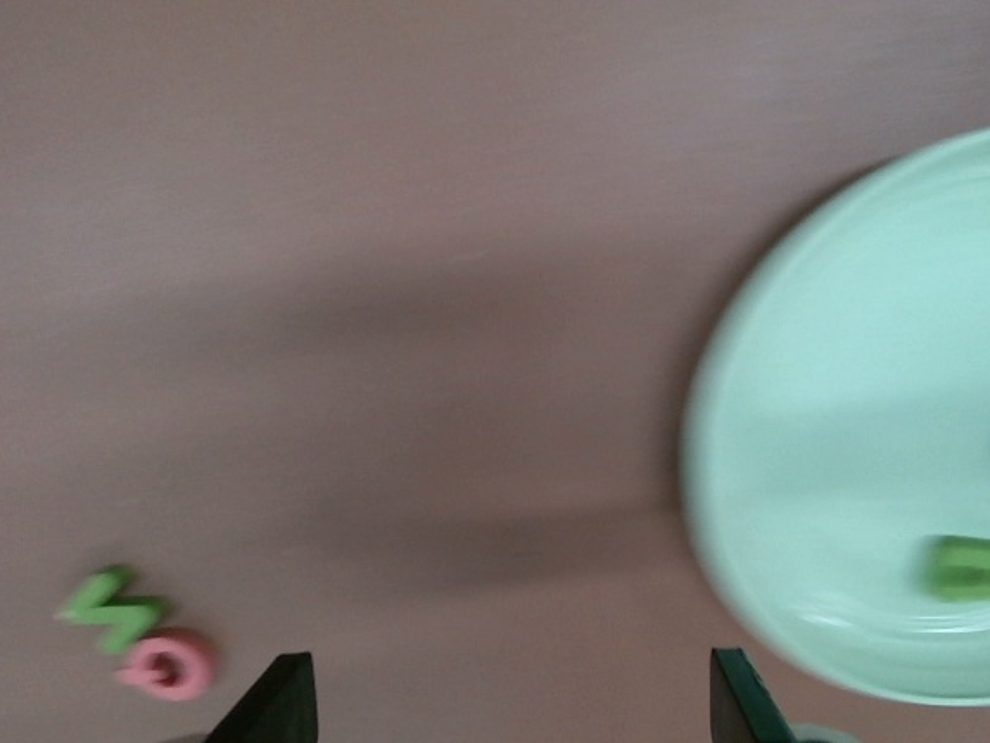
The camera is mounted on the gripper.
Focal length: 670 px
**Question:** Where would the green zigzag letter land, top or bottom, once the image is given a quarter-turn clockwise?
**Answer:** Top.

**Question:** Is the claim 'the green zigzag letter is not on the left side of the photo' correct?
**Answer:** No.

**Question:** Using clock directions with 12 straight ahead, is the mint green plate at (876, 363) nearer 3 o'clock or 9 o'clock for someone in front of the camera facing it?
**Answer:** 9 o'clock.

